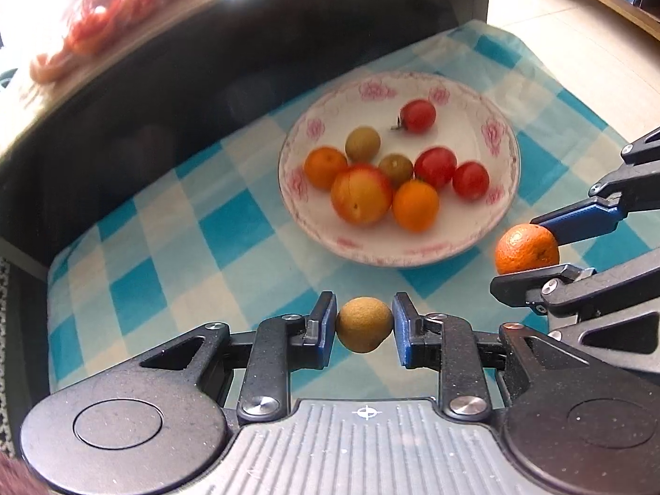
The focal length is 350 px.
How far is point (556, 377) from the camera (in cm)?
6.3
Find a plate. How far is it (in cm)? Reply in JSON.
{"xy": [504, 166], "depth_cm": 23.5}
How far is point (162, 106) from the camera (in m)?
0.25
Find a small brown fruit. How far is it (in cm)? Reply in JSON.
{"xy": [364, 325], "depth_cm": 13.0}
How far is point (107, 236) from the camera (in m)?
0.28
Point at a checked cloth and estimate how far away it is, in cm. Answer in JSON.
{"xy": [189, 232], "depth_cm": 27.2}
